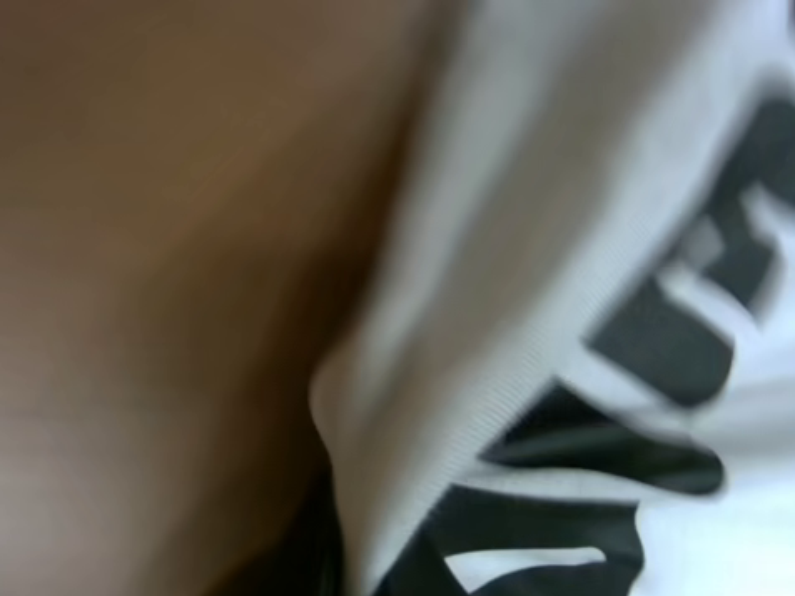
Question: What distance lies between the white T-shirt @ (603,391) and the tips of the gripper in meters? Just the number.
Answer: 0.066

